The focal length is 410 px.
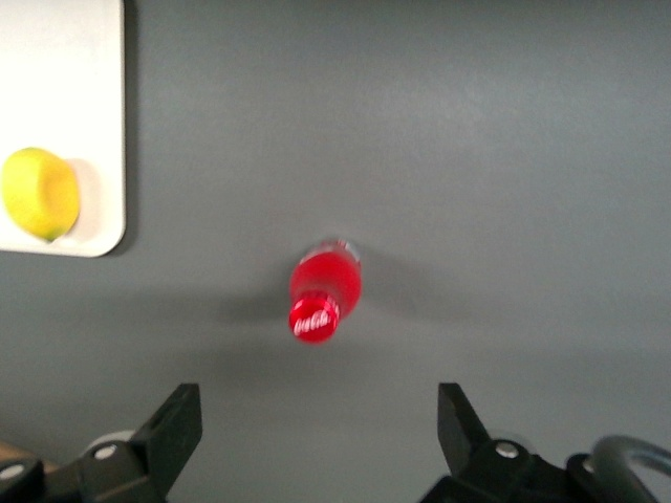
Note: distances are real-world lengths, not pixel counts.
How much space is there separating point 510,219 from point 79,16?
0.439 m

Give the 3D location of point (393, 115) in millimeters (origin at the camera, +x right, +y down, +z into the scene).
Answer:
(49, -124, 368)

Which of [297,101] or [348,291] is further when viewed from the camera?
[297,101]

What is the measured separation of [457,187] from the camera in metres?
0.374

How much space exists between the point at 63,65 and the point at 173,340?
0.280 metres

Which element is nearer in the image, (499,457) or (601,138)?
(499,457)

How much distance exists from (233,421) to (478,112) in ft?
1.267

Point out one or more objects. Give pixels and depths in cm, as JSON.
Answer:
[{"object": "bottle", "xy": [323, 292], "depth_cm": 23.0}]

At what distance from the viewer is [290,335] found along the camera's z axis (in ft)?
1.311

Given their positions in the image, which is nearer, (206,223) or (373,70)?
(373,70)

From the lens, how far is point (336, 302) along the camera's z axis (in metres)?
0.229

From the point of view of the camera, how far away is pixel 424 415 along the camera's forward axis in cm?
40.6

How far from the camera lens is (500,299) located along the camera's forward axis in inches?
15.24

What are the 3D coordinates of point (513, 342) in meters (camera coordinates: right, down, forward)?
(0.169, 0.088, 0.392)

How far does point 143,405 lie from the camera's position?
416mm

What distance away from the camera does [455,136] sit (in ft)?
1.208

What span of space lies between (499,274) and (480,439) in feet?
0.999

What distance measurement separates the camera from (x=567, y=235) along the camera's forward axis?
1.236 ft
